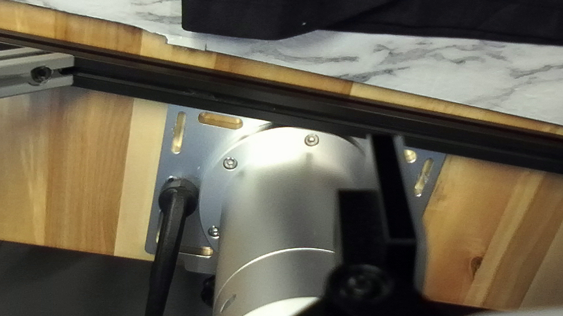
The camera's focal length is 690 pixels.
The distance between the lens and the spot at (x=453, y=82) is 17.0 inches.
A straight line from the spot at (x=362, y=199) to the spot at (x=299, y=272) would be 8.0 inches long.
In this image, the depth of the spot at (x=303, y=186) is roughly 15.5 inches.
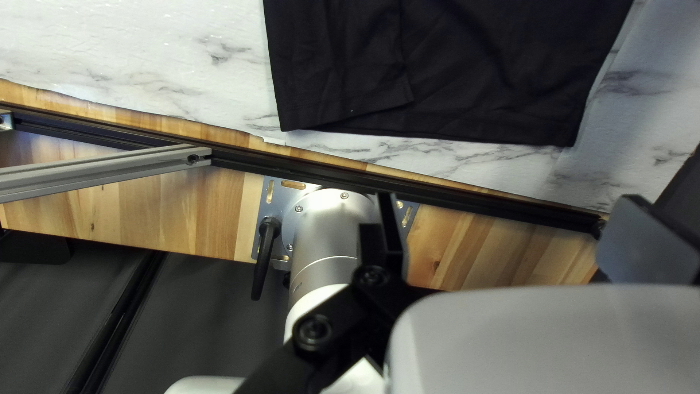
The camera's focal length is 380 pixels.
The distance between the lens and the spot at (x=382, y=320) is 3.8 inches.
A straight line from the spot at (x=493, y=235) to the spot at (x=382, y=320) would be 17.5 inches long.
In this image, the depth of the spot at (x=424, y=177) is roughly 17.6 inches.
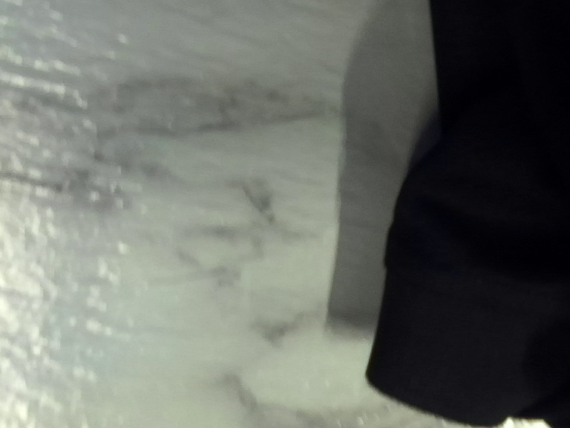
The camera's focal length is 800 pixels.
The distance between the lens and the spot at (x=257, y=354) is 7.8 inches.
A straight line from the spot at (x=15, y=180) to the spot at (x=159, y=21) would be 1.8 inches long.
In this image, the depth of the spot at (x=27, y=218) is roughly 7.3 inches.
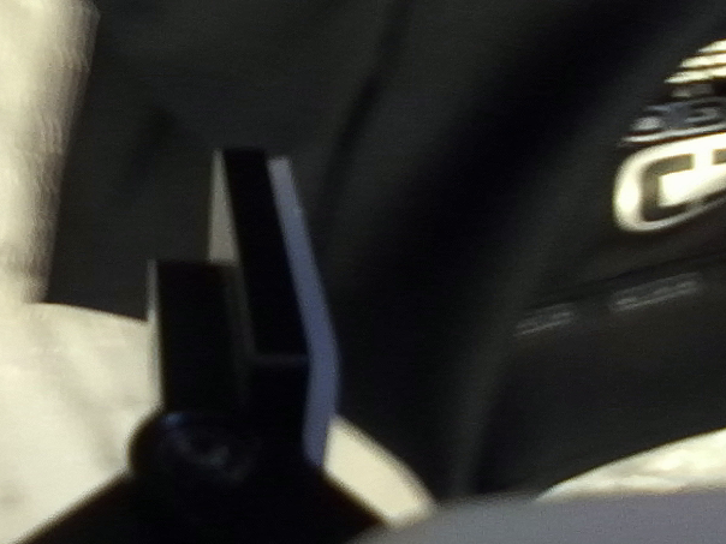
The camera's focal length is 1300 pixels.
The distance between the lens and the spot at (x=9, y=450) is 13.1 inches.
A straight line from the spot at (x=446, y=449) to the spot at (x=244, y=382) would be 8.4 inches long.
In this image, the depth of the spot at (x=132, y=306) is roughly 12.3 inches.
